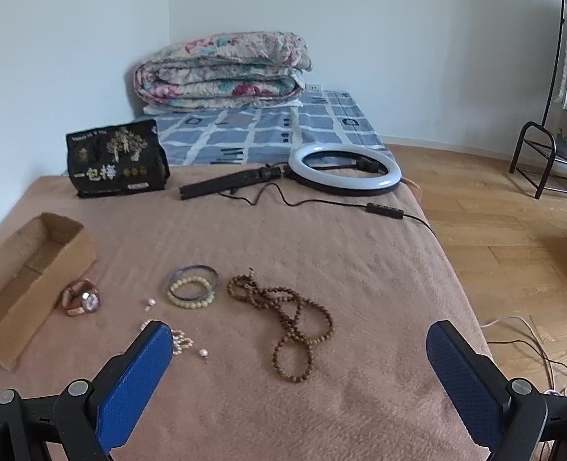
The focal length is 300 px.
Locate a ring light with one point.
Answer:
[345, 169]

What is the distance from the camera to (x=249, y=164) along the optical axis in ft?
2.245

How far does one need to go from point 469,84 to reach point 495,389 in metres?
1.926

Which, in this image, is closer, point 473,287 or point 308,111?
point 473,287

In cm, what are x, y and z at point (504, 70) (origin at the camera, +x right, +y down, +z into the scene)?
(133.9, -99.6, 128.9)

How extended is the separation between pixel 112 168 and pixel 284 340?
0.507 meters

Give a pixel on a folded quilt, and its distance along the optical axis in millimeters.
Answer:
[223,71], 1077 millimeters

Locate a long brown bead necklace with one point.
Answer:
[294, 326]

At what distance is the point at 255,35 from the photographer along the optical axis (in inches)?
39.68

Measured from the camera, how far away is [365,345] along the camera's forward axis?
1.012 feet

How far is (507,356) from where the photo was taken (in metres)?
0.563

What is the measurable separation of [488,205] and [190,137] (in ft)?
4.135

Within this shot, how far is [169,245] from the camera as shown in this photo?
1.486 feet

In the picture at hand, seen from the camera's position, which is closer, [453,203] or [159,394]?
[159,394]

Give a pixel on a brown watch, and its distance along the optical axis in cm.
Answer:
(81, 299), 33.2 cm

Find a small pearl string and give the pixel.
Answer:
[181, 341]

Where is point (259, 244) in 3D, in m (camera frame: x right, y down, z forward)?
(-0.036, 0.021, 0.455)

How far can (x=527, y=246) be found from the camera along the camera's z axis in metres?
0.907

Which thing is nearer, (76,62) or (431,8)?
(76,62)

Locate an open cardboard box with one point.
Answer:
(19,282)

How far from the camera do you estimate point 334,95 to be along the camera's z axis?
139.7 centimetres

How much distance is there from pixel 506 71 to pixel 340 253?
184.4 cm

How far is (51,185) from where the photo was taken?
2.074 feet
